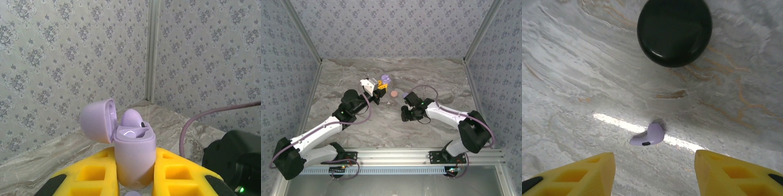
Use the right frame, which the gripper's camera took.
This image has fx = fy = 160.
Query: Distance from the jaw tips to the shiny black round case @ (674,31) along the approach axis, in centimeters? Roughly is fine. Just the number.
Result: 4
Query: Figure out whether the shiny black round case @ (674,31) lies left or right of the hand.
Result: right
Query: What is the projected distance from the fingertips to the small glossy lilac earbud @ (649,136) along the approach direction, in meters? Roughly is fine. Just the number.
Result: 0.03
